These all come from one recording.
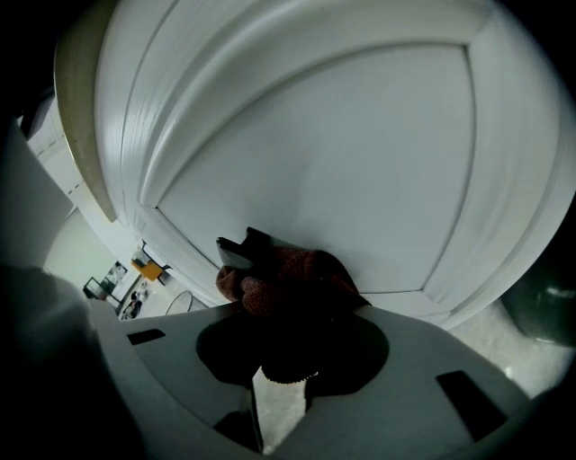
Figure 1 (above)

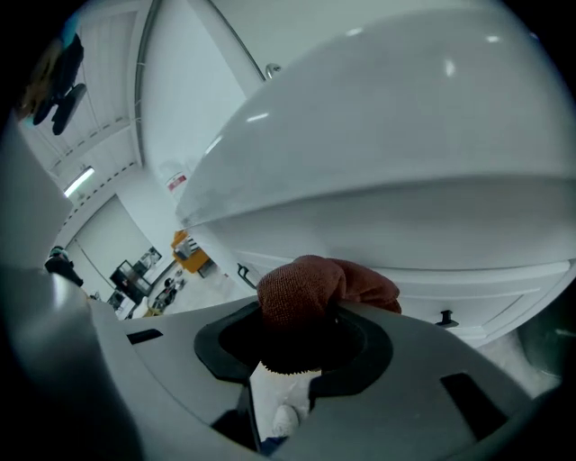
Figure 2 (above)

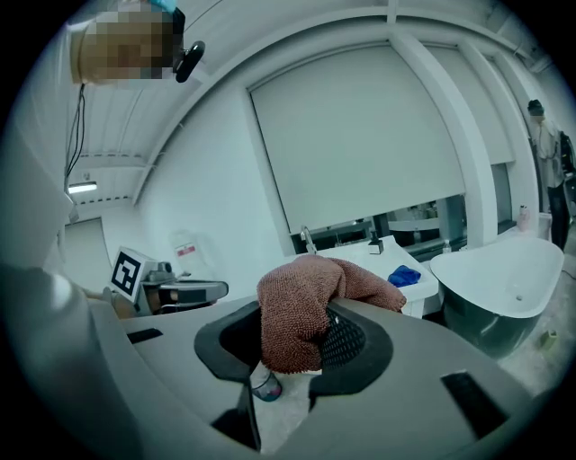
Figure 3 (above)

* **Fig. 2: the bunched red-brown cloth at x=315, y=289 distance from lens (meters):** 0.081
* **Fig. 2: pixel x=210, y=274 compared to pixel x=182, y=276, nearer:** pixel x=210, y=274
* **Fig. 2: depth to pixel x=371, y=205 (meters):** 0.077
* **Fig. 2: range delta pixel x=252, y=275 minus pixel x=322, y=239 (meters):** 0.230
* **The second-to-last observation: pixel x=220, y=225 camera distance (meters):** 0.228
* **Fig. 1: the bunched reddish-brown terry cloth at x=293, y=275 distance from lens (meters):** 0.088
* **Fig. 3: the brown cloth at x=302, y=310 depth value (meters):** 0.073
